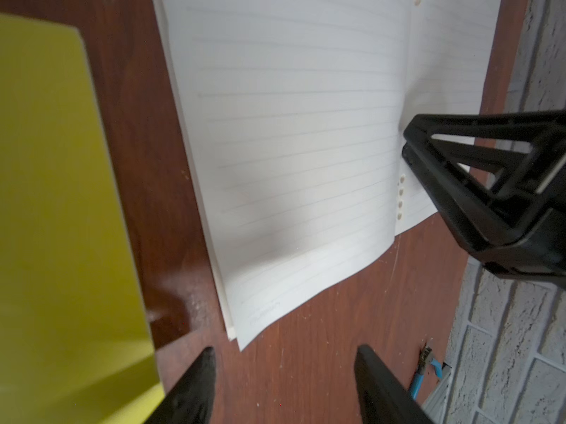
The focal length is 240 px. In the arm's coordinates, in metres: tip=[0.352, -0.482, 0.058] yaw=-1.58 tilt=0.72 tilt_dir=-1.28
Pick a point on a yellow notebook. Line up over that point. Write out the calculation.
Yellow notebook: pixel (54, 359)
Going straight down, the gripper lands at: (245, 306)
Gap right in the image ~ -0.068 m
Gap up in the image ~ 0.013 m (measured in the arm's xy plane; from this camera angle, the point appears below the landing spot)
Image right, in the arm's axes = (cos(yaw), sin(yaw)) = (cos(-1.58), sin(-1.58)) = (-0.009, -1.000)
Image up, in the arm's axes = (-sin(yaw), cos(yaw)) = (1.000, -0.009)
Move = gap right * image right + gap up * image up = -0.068 * (-0.009, -1.000) + 0.013 * (1.000, -0.009) = (0.014, 0.068) m
Target = tip + move = (0.352, -0.482) + (0.014, 0.068) = (0.366, -0.414) m
Distance to move = sqrt(0.014**2 + 0.068**2) = 0.069 m
Lined up to begin with (within 0.02 m)? 0.069 >= 0.02, so no
